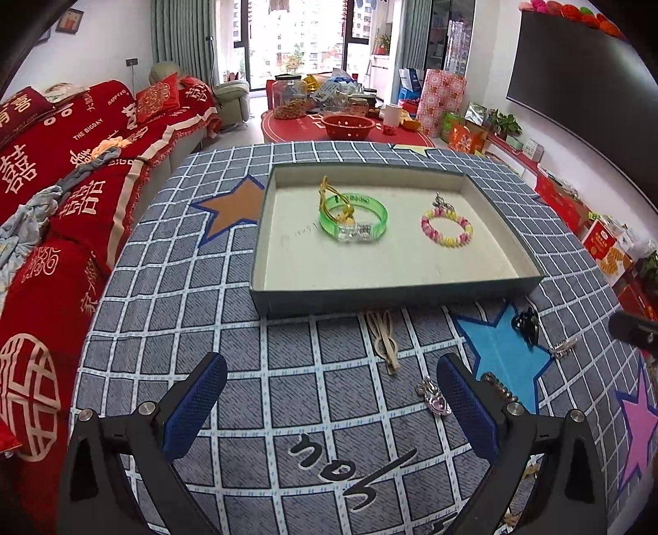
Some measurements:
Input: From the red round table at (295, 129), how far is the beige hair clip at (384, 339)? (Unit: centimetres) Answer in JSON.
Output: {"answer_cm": 92.9}
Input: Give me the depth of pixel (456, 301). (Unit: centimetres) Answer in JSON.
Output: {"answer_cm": 20.9}
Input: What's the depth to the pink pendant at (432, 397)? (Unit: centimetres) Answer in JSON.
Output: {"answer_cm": 15.9}
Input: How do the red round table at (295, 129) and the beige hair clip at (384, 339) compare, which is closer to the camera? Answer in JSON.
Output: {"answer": "beige hair clip"}
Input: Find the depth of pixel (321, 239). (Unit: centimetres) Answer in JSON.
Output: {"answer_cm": 25.6}
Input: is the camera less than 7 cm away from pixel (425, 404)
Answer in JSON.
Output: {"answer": false}
